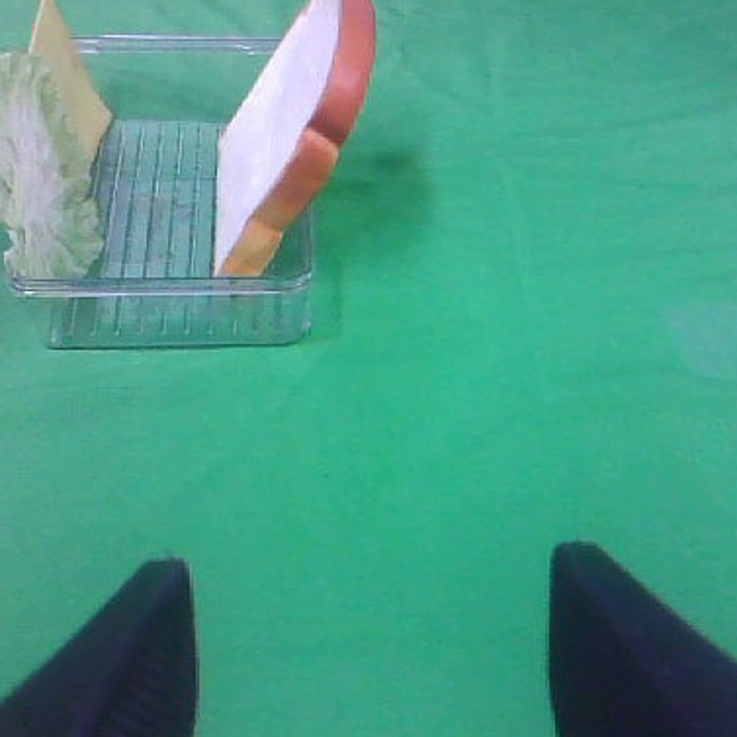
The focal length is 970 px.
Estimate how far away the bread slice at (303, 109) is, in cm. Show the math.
Real size ~ 13.9 cm
Edge pixels: (213, 252), (370, 5)
Size in pixels = sqrt((370 - 213)**2 + (252 - 5)**2) = 293 px
Depth = focal length * real size / size in pixels = 970 * 13.9 / 293 = 46.0 cm
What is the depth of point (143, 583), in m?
0.108
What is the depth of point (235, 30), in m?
0.639
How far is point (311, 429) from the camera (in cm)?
43.1
